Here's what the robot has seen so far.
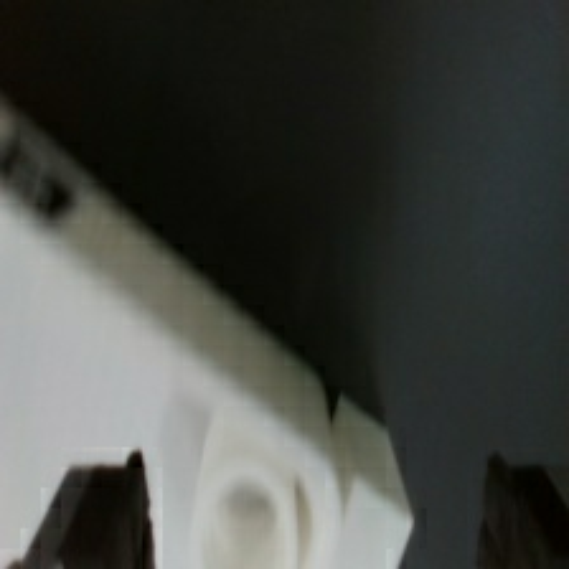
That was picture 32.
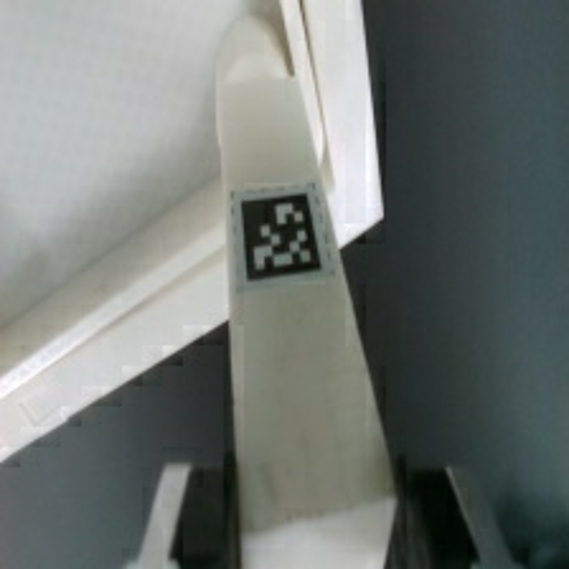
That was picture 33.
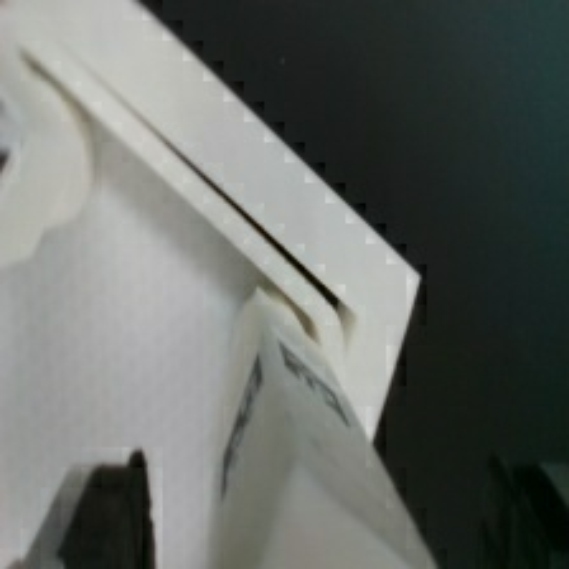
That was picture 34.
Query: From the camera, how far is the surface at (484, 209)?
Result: roughly 20.2 cm
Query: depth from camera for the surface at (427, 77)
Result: roughly 19.4 cm
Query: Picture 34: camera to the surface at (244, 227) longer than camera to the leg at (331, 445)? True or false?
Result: true
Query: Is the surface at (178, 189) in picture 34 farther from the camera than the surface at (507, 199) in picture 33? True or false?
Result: false
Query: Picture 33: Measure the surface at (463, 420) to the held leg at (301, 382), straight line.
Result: roughly 27.1 cm
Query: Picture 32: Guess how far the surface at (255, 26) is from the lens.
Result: roughly 12.9 cm
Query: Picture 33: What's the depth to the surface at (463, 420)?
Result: roughly 31.4 cm
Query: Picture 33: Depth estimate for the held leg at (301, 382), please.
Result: roughly 8.4 cm
